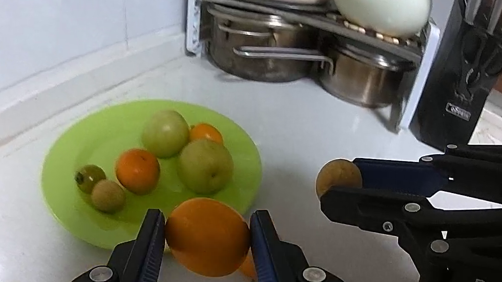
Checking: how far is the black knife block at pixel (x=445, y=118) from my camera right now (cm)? Roughly 33.9 centimeters.
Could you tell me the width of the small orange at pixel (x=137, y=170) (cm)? Roughly 4.0 centimeters.
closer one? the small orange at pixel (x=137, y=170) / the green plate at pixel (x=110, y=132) The small orange.
